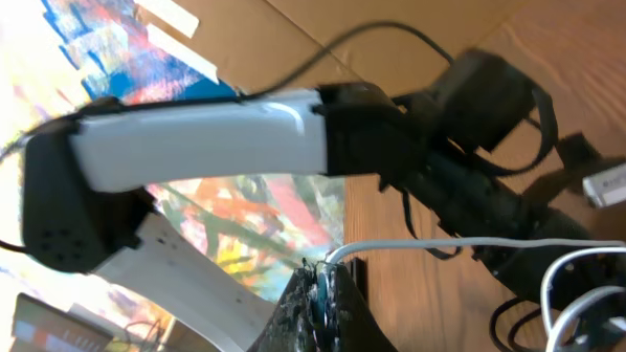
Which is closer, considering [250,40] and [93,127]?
[93,127]

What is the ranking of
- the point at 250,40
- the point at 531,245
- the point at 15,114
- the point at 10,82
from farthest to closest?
the point at 15,114 → the point at 10,82 → the point at 250,40 → the point at 531,245

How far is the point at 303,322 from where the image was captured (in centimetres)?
6.5

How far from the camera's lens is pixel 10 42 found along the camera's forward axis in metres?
0.810

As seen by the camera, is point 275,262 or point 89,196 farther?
point 275,262

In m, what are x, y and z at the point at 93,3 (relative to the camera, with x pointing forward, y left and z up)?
(0.732, 0.481, 0.378)

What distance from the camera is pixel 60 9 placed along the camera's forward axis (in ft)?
2.459

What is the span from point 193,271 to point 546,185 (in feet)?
1.053

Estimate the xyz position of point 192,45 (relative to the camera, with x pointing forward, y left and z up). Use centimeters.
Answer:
(76.8, 27.6, 29.8)

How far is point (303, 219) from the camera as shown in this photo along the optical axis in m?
1.092

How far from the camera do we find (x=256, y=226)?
1.139 m

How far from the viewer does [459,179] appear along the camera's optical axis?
269mm

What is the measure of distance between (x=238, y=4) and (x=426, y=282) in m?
0.637

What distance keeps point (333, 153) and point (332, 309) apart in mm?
181

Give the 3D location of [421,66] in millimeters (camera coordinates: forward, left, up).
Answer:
(731, -235, 237)

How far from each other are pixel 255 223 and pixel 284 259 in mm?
195

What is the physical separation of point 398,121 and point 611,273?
0.184 m

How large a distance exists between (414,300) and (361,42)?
521 mm

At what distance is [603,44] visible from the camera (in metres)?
0.430

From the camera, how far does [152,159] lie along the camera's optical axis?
23.4 centimetres

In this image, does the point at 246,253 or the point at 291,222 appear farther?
the point at 246,253

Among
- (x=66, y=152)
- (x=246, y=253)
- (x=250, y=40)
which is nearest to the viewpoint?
(x=66, y=152)

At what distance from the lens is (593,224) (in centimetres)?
32.9
